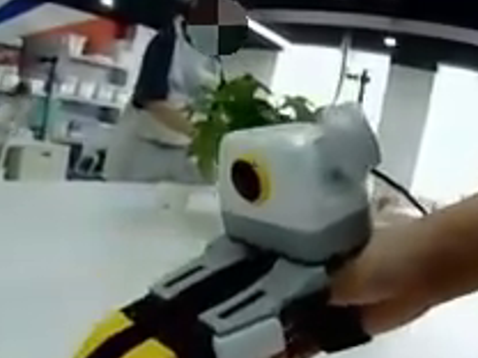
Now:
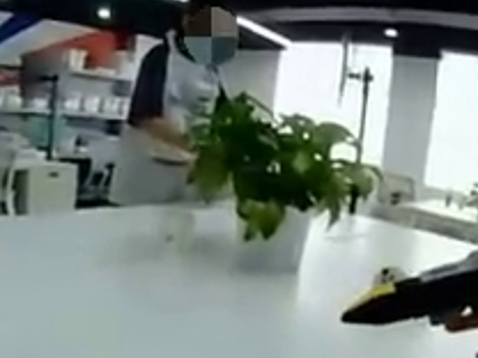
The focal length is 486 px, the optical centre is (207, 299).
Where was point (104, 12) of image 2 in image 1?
[107, 0]
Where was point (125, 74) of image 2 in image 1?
[122, 63]
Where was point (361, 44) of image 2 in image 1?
[360, 51]
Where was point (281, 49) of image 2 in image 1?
[279, 50]
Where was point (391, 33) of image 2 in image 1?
[391, 42]
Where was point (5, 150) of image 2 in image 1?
[0, 126]
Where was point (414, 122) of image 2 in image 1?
[406, 130]
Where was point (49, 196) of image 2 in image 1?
[40, 173]
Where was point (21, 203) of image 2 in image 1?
[13, 177]
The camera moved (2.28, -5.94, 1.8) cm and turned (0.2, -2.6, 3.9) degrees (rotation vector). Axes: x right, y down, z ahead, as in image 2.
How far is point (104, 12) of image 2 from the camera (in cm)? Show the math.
Match in image 1: (107, 0)
Lens distortion: too large to triangulate
Depth ≈ 506.0 cm
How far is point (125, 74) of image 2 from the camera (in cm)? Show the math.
Match in image 1: (122, 63)
Lens distortion: too large to triangulate
Depth ≈ 540.2 cm
